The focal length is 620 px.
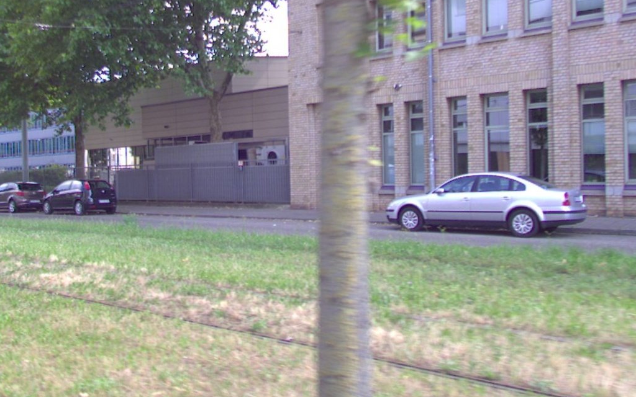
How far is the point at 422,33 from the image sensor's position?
214 cm

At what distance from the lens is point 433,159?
2009cm

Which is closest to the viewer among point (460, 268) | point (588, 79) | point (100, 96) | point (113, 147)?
point (460, 268)

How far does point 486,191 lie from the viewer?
15.0 metres

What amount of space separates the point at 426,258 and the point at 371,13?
8299 millimetres

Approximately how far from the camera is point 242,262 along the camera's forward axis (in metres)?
10.0

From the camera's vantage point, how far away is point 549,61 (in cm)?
1829

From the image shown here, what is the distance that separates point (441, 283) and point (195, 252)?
5.26 metres

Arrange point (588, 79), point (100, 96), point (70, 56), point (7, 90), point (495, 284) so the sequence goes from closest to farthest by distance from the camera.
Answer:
point (495, 284) → point (588, 79) → point (70, 56) → point (7, 90) → point (100, 96)

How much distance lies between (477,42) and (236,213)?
1083cm

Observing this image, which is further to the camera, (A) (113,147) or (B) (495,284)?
(A) (113,147)

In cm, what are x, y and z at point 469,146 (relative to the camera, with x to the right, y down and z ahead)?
(459, -155, 1965)

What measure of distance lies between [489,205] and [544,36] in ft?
21.0

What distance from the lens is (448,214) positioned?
1523 centimetres

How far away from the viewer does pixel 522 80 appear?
18.7 m

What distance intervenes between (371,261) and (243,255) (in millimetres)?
2376

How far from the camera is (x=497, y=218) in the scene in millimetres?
14623

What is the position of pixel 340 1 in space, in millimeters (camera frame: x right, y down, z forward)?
(79, -714, 2307)

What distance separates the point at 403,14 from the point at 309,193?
823 inches

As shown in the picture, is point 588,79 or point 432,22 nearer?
point 432,22

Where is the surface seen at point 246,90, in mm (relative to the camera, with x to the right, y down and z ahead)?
(-4193, -6120, 35502)

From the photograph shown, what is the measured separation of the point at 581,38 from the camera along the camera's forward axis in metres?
17.8

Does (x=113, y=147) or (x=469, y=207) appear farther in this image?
(x=113, y=147)
